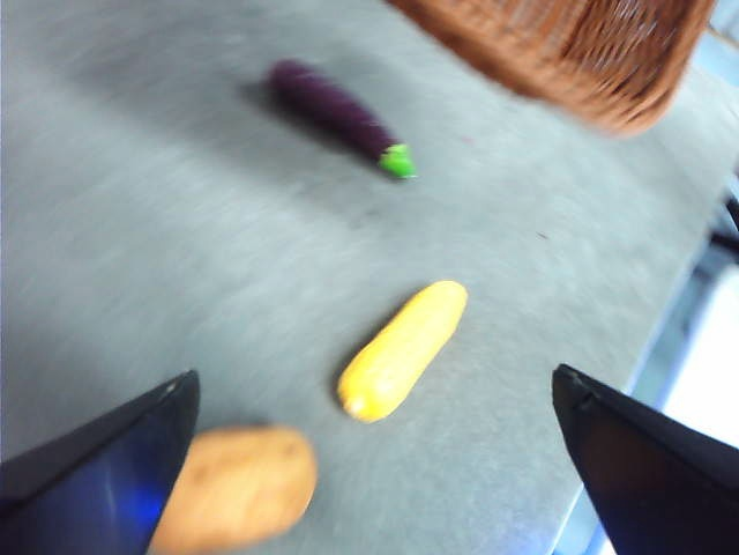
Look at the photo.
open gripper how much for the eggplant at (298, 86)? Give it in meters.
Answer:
0.036 m.
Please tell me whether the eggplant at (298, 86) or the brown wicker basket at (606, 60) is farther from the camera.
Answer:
The eggplant.
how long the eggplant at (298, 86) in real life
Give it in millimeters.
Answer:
160 mm.
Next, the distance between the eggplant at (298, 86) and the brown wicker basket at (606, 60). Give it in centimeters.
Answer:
27.6 cm.
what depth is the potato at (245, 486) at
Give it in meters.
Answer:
0.261 m.
